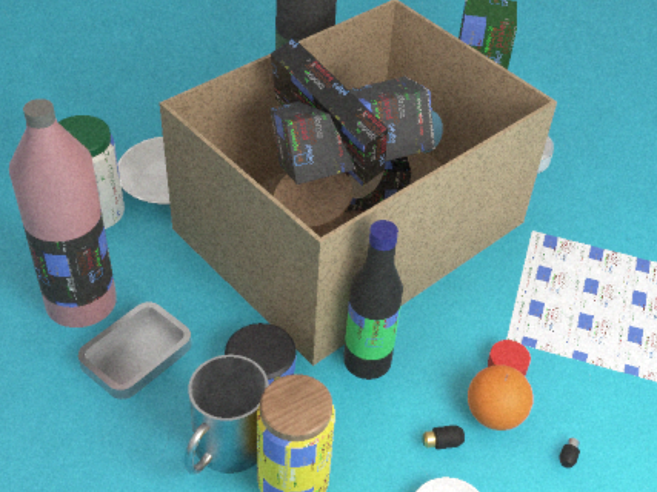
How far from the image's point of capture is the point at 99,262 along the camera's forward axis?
43.95 inches

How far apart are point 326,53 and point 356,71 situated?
0.273ft

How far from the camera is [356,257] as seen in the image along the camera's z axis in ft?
3.471

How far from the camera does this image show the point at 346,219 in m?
1.320

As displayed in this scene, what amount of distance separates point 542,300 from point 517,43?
1.987ft

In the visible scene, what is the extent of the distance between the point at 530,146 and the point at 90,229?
1.841 ft

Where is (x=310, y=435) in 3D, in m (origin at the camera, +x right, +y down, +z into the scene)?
(-0.018, 0.185, 0.909)

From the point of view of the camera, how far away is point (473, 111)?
51.21 inches

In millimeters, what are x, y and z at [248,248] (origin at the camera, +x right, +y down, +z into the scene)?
(-97, 3, 1131)

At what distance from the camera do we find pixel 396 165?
1.294 metres

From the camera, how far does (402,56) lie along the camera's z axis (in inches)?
53.72

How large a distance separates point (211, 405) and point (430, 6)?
3.146ft

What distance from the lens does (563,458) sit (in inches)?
41.40

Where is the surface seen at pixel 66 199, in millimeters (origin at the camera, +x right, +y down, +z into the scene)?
(-283, -51, 1018)

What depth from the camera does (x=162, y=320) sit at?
1.174 meters

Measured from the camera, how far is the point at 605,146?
4.801 feet
